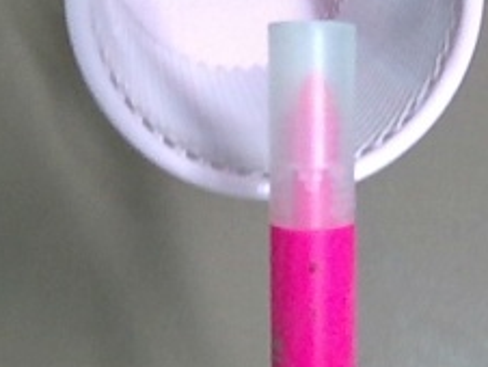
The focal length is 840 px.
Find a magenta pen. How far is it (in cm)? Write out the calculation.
Location: (312, 52)
Opposite edges: (273, 352), (355, 352)
Size in the image = 355 - 273 = 82 px
Actual size ≈ 1.5 cm
Depth = focal length * actual size / size in the image = 840 * 1.5 / 82 = 15.4 cm
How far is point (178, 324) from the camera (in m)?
0.308
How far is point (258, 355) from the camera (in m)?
0.323
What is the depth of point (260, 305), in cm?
31.5
